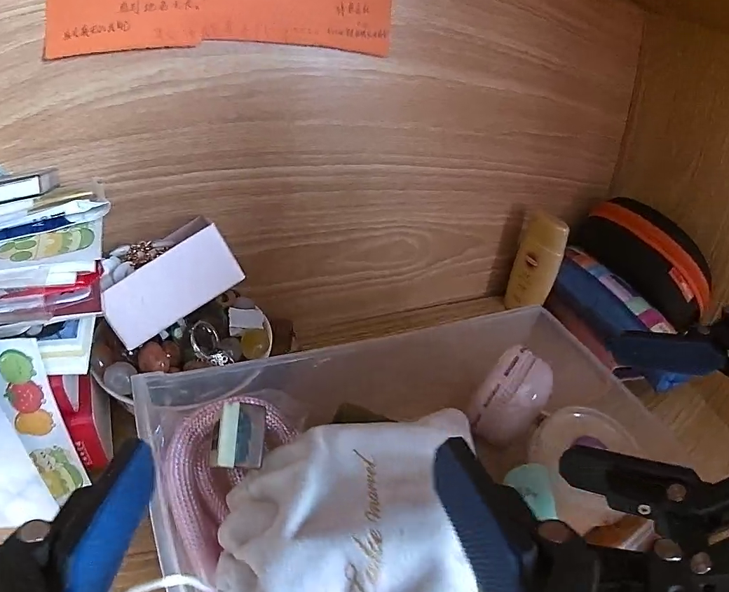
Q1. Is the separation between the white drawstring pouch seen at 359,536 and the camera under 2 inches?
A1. no

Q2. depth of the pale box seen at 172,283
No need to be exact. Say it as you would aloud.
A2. eight inches

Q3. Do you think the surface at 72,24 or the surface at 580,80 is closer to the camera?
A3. the surface at 72,24

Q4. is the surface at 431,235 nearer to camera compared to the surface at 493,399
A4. no

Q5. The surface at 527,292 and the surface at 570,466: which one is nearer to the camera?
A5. the surface at 570,466

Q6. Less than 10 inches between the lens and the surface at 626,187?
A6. no

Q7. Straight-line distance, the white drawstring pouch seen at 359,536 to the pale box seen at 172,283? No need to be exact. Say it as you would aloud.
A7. six inches

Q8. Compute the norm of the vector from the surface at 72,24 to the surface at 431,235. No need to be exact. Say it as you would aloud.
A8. twelve inches

